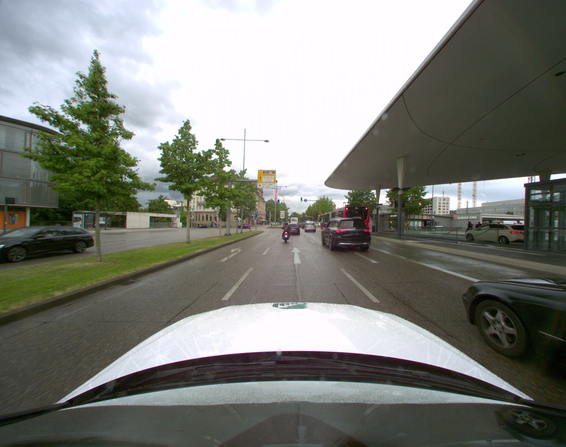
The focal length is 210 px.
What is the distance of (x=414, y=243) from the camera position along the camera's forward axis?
1351 cm

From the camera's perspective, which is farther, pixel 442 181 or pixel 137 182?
pixel 442 181

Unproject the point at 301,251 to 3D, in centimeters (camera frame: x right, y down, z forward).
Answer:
(80, 154, 1150)

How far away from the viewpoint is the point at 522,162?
1890 centimetres

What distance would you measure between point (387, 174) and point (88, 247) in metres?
27.2

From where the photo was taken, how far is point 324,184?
35.0m

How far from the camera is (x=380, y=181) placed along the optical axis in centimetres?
2883

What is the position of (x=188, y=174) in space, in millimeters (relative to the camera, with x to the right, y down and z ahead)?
(-6187, -2950, 13282)

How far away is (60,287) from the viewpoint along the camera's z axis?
15.0 ft

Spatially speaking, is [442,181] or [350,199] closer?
[442,181]

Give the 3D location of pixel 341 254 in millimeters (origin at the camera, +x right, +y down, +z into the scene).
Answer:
(2585, 1530, 10063)

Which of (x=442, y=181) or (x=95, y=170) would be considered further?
(x=442, y=181)

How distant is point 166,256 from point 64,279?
3750mm

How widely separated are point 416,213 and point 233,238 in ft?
135

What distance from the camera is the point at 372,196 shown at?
2155 inches

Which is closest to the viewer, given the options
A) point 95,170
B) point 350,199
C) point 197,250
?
point 95,170

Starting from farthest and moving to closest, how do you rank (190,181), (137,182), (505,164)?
1. (505,164)
2. (190,181)
3. (137,182)

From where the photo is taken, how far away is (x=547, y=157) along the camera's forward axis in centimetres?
1739

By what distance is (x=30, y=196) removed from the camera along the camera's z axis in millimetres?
27753

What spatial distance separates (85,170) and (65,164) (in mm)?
758

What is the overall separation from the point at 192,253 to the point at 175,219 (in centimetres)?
4825

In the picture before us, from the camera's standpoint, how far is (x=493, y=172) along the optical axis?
22.5m

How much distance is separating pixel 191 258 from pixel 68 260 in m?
4.66
